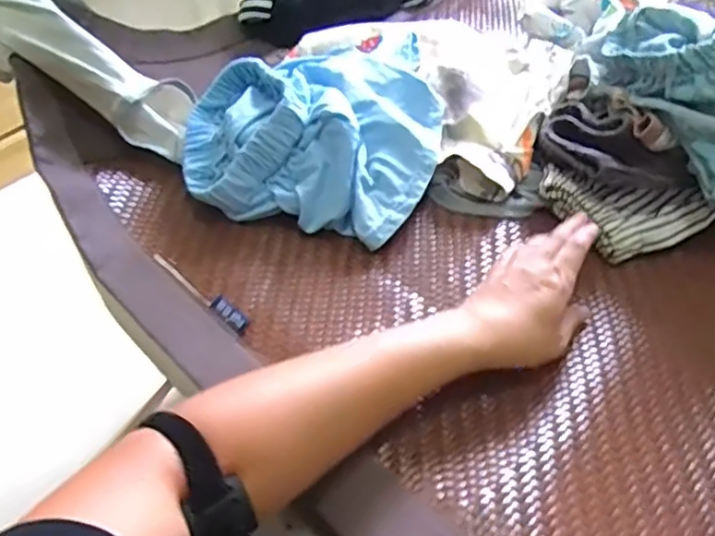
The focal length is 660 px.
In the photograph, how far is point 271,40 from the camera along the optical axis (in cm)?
79.3

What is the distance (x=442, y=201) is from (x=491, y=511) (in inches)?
11.27

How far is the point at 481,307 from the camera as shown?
1.522 ft

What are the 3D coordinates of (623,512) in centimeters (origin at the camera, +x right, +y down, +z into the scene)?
(17.0, 15.6, 41.4)

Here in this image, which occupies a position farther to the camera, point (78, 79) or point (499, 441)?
point (78, 79)

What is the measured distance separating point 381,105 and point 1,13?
0.32 m

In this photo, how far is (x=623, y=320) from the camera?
0.52m

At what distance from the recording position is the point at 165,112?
26.19 inches

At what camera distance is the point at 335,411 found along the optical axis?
14.89 inches

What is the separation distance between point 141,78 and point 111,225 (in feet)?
0.51

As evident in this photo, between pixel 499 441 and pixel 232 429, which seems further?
pixel 499 441

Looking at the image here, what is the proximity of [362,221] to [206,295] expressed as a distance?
0.14 m

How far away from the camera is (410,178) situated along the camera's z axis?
0.57 metres

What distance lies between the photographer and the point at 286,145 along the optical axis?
1.898 ft

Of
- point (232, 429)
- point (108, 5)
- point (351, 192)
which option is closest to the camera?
point (232, 429)

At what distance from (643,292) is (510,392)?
0.513ft

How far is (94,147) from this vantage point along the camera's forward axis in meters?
0.60

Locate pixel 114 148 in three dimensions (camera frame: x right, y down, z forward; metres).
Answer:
(-0.223, -0.111, 0.613)

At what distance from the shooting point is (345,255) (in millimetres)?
569

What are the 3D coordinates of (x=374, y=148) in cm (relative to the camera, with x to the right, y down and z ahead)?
(1.5, -10.6, 58.1)

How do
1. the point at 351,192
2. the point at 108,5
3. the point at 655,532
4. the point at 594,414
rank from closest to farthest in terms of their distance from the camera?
the point at 655,532 → the point at 594,414 → the point at 351,192 → the point at 108,5

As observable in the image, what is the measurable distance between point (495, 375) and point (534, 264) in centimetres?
8.8
